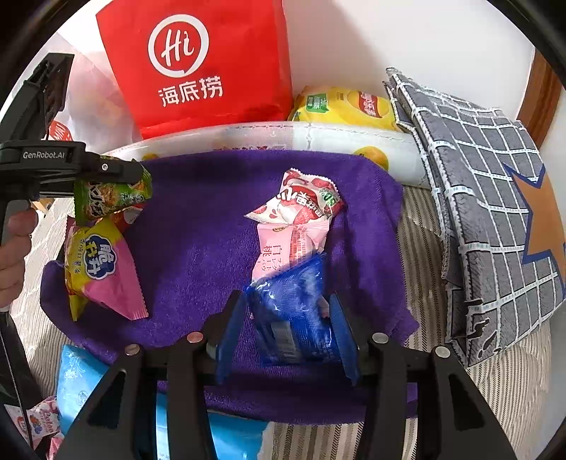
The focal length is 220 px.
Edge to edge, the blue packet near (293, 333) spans 4 centimeters.
